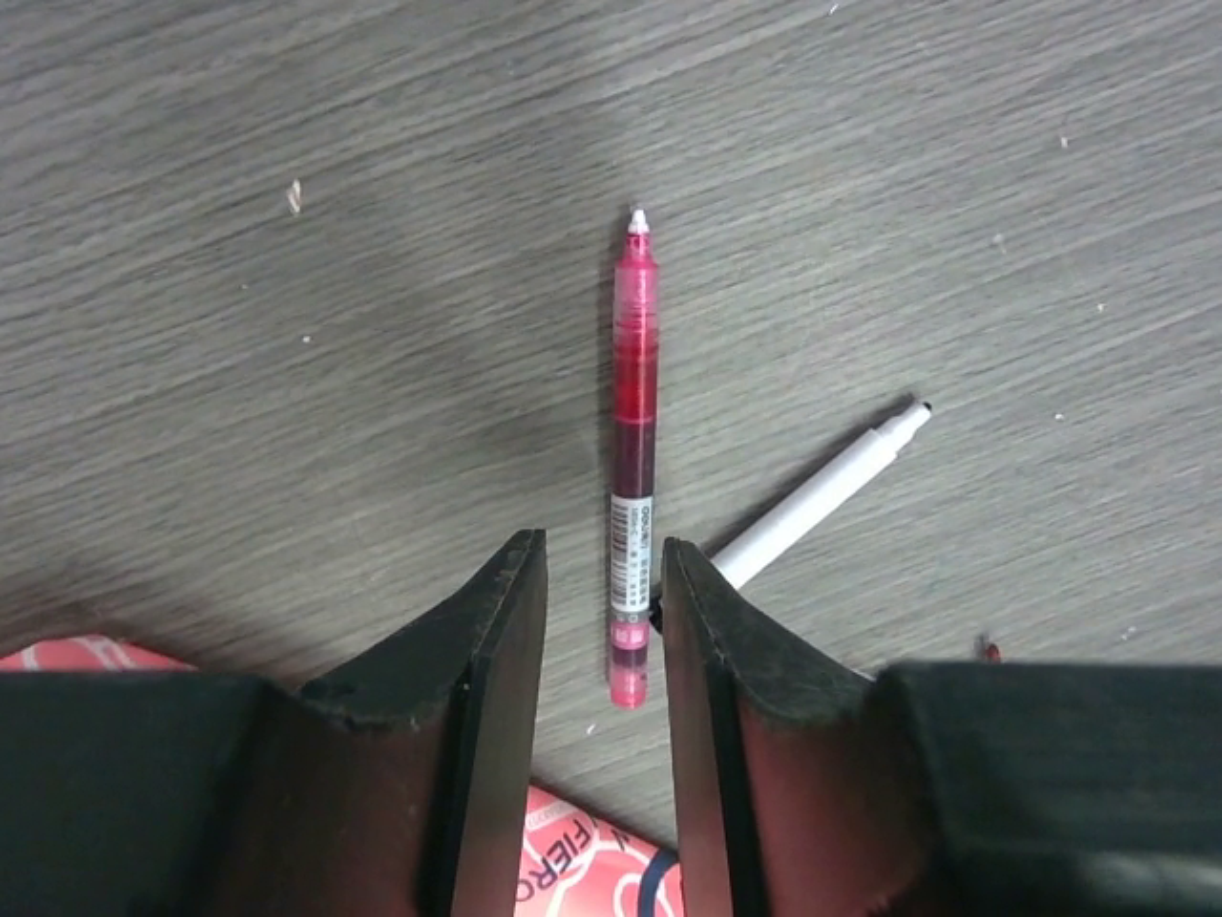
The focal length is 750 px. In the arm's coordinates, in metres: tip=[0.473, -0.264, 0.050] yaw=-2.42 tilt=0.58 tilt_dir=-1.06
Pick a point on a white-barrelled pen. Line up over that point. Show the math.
White-barrelled pen: at (875, 449)
Spot straight below the gripper: (585, 495)
Gap right in the picture ~ 0.067 m
Gap up in the picture ~ 0.011 m
Picture right, in the arm's axes = (cos(yaw), sin(yaw)) = (cos(-2.42), sin(-2.42)) = (-0.751, -0.661)
Picture up, in the arm's axes = (-sin(yaw), cos(yaw)) = (0.661, -0.751)
Move = gap right * picture right + gap up * picture up = 0.067 * (-0.751, -0.661) + 0.011 * (0.661, -0.751) = (-0.043, -0.053) m
Goal = tip + move = (0.473, -0.264) + (-0.043, -0.053) = (0.430, -0.317) m
Distance to move = sqrt((-0.043)**2 + (-0.053)**2) = 0.068 m
Already lined up (within 0.02 m)? 0.068 >= 0.02, so no
